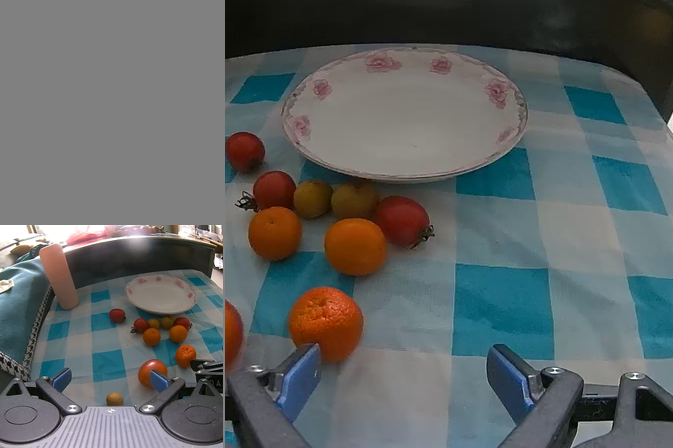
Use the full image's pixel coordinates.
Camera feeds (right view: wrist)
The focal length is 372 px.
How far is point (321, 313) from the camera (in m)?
0.168
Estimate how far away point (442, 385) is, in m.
0.177
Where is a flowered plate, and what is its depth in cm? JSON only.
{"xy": [321, 89], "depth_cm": 28.7}
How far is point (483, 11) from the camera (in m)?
0.318
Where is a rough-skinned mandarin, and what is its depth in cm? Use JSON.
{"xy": [325, 323], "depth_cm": 16.6}
